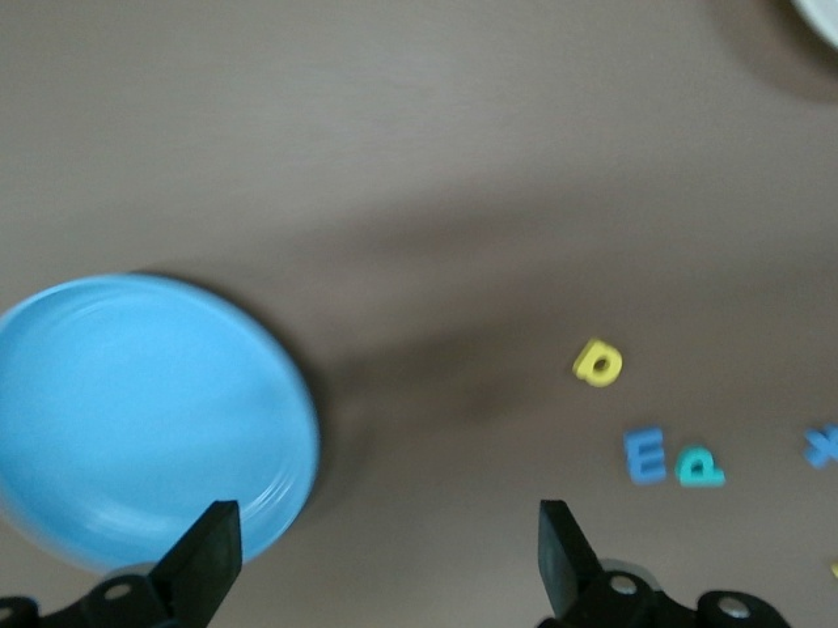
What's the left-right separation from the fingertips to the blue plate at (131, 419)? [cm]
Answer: 16.8 centimetres to the left, more or less.
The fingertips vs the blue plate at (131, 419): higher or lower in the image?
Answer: In the image, the fingertips appear lower than the blue plate at (131, 419).
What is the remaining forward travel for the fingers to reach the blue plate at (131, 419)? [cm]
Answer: About 14.3 centimetres.
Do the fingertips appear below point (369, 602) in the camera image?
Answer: No.
